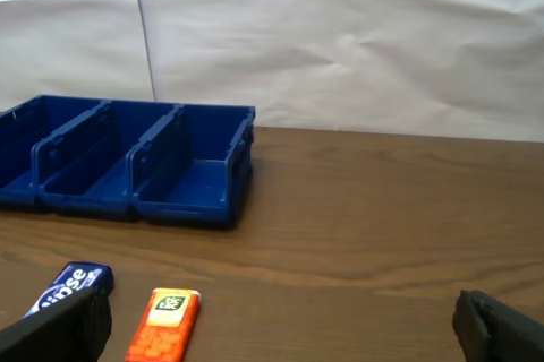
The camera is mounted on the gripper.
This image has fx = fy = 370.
Camera view: the tray seen at column 187, row 210 left or right of the gripper? Left
fingertips to the orange box seen at column 164, row 329, full move in tool frame pls
Report lengths in meters. Left by 0.089 meters; down by 0.147 meters; forward by 0.106 meters
